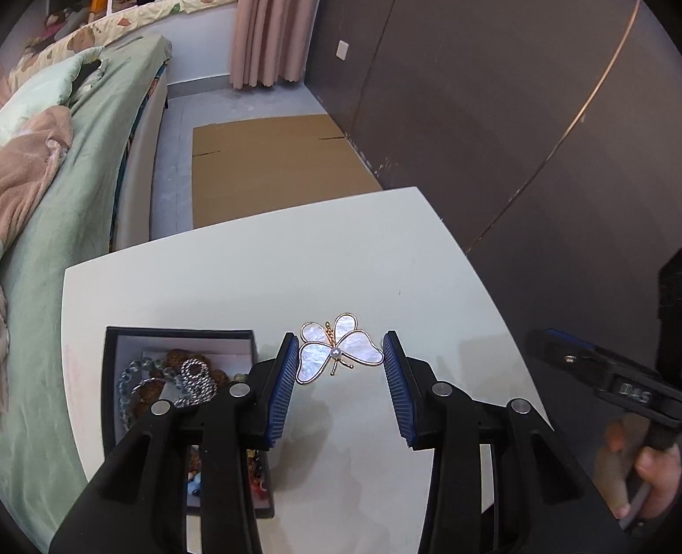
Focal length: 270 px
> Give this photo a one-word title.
Butterfly
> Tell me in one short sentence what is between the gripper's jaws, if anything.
A butterfly-shaped ornament with pale, shiny wings and gold-coloured edges is between the jaws.
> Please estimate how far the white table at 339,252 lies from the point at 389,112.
Around 81.4cm
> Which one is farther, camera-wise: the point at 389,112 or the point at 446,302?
The point at 389,112
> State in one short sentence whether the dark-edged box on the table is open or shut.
The box is open, with its contents showing.
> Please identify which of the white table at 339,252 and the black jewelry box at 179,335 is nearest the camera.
The black jewelry box
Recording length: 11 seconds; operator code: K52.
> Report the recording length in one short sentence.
The recording length is 11 seconds.
